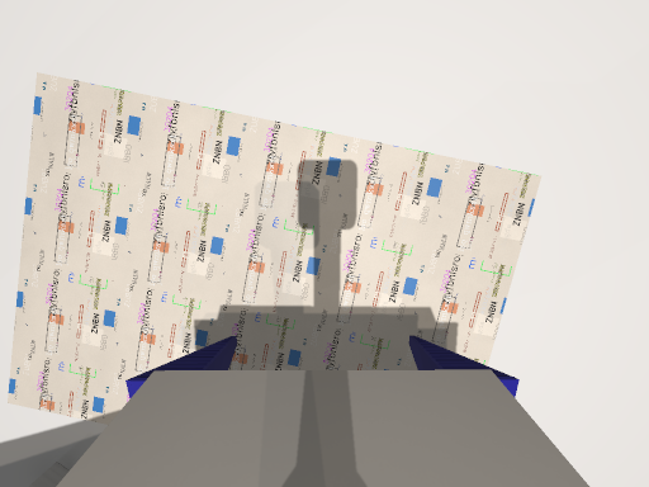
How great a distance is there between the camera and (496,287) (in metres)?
0.16

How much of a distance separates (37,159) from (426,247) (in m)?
0.24

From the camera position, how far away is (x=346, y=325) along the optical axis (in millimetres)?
162

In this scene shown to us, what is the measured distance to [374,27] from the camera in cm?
14.5

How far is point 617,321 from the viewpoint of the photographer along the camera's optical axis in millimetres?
157

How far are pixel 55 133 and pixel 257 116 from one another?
12.1cm

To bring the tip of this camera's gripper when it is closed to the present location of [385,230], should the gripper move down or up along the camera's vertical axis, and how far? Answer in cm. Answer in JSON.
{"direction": "up", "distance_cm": 6.3}

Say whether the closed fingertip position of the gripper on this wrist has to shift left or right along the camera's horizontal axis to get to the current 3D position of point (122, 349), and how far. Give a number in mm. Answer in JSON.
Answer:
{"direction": "left", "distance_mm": 128}

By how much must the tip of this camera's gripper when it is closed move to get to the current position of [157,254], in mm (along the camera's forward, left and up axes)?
(9, 101, 49)

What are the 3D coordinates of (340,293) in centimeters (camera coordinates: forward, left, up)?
(16.0, -1.0, -3.0)

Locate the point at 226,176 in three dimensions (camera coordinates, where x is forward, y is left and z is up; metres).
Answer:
(0.155, 0.058, 0.039)

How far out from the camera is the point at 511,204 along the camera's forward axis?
0.15m

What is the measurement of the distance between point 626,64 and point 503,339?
166 millimetres

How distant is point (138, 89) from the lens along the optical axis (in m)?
0.15

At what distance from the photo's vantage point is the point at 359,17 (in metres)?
0.14

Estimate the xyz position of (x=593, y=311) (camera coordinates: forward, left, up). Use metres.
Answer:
(0.157, -0.161, -0.040)

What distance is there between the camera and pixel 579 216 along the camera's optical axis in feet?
0.50

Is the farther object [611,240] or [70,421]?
[70,421]

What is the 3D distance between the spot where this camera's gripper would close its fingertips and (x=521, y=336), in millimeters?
121

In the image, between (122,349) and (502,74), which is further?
(122,349)

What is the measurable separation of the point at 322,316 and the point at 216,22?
180 millimetres

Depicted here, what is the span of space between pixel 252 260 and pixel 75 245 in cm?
11.0

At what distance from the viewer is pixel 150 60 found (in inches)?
5.91

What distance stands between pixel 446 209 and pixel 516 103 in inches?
2.72
